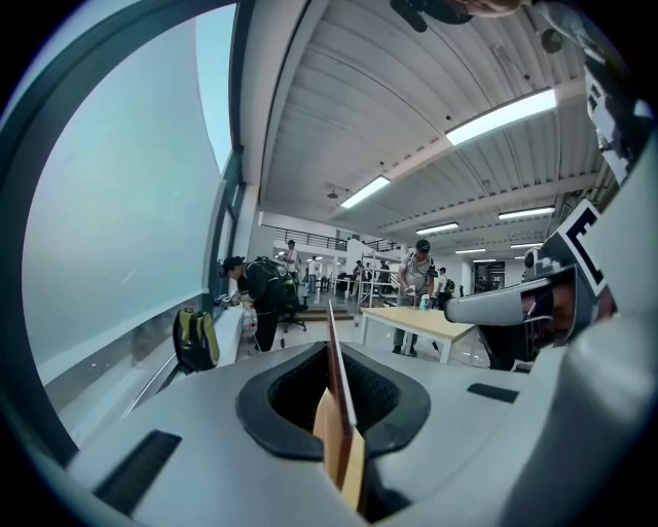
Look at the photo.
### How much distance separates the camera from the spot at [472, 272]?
Roughly 432.5cm from the viewpoint.

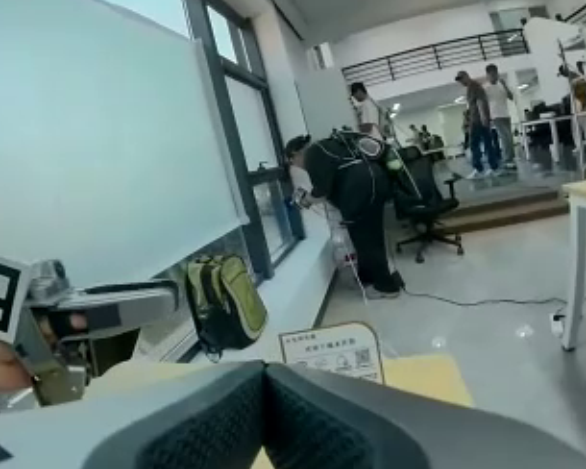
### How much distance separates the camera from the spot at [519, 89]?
Roughly 367.4cm from the viewpoint.

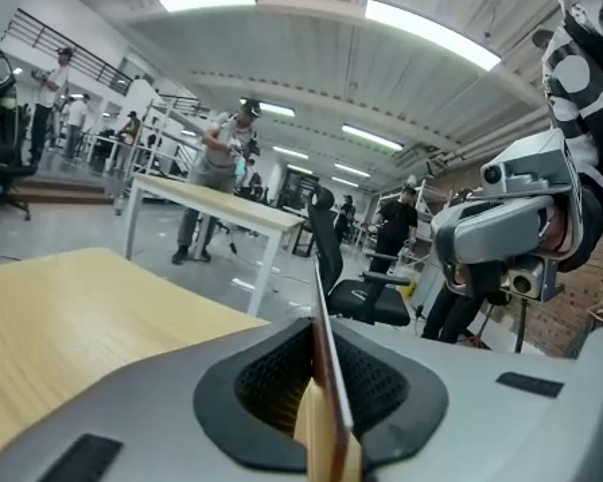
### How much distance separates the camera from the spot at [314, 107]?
Roughly 333.3cm from the viewpoint.

